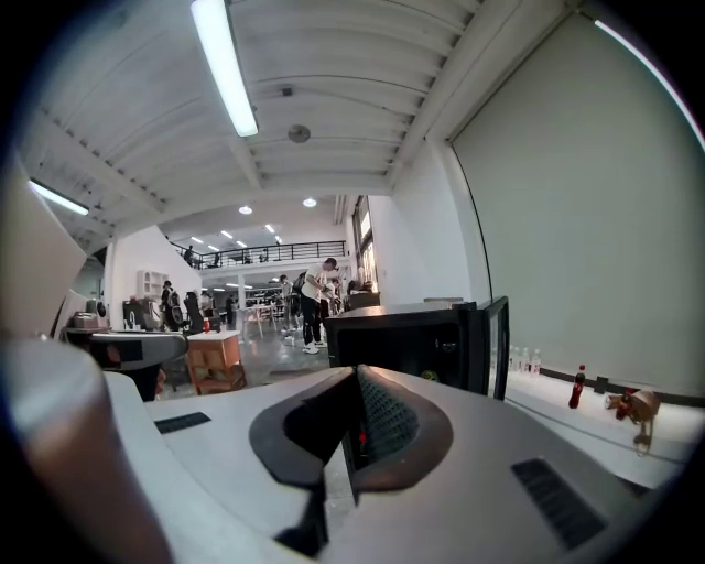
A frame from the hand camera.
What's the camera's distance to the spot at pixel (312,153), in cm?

197.1

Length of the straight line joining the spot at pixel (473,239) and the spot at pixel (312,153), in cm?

228.2

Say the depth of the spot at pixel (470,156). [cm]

126.8

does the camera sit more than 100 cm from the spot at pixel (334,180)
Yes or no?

Yes.

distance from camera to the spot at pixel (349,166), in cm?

238.6

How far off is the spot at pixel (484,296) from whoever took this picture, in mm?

1247

